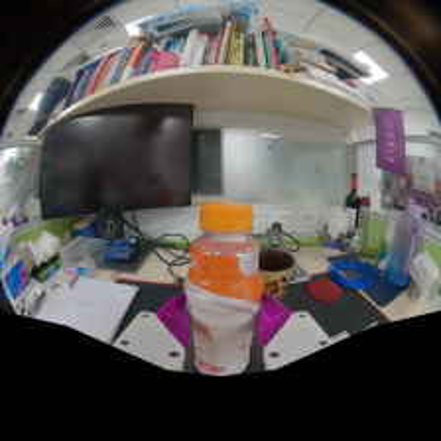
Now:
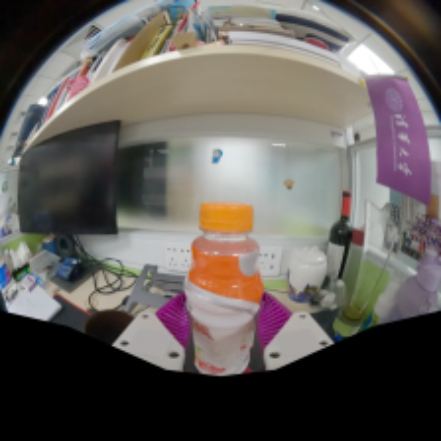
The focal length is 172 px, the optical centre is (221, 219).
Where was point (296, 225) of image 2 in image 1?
[322, 196]
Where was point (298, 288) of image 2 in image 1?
[334, 236]
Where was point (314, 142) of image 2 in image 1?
[331, 140]
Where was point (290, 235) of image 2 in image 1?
[318, 203]
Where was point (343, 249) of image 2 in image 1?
[355, 210]
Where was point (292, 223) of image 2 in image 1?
[320, 195]
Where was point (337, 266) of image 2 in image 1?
[353, 222]
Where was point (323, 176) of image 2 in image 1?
[337, 162]
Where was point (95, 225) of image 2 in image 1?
[166, 199]
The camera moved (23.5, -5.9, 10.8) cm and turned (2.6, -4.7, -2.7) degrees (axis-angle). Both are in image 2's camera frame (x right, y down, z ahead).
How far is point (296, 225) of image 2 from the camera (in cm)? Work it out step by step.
Same point in image 1: (322, 196)
Lens distortion: too large to triangulate
Depth ≈ 44.2 cm
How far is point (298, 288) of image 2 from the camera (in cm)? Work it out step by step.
Same point in image 1: (334, 236)
Lens distortion: too large to triangulate
Depth ≈ 33.5 cm
